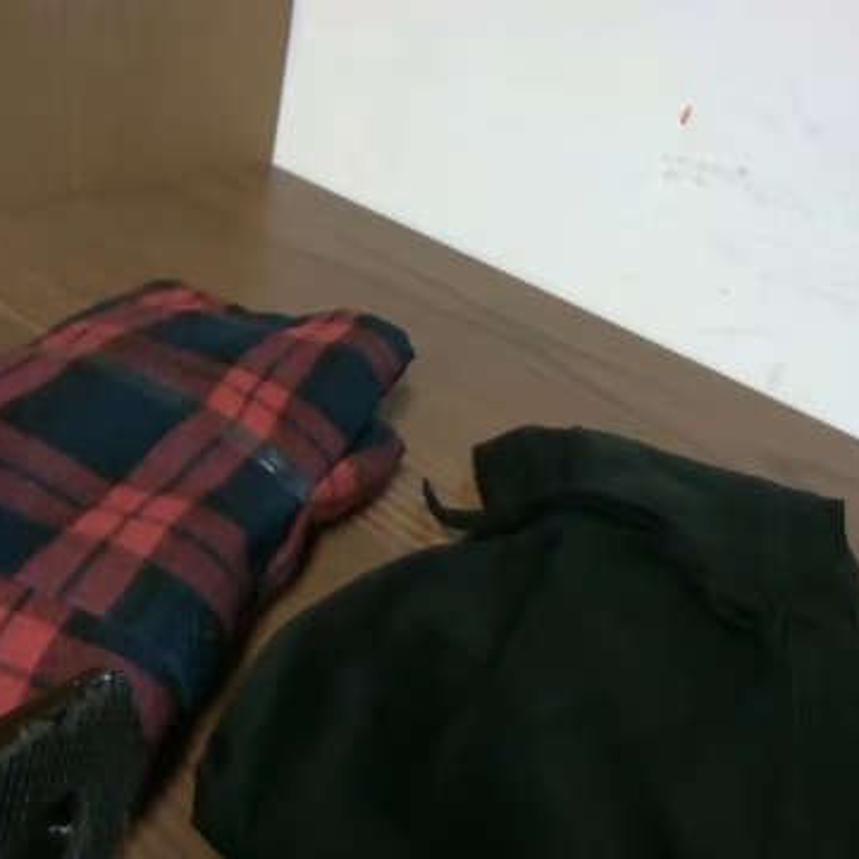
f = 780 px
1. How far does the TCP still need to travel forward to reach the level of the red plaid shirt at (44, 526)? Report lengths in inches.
5.1 in
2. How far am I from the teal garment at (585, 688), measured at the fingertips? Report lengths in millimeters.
166 mm
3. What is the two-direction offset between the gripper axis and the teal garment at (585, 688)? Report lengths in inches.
Right 1.2 in, then down 4.4 in
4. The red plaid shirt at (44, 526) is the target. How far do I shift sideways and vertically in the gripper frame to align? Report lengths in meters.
Left 0.138 m, then down 0.059 m
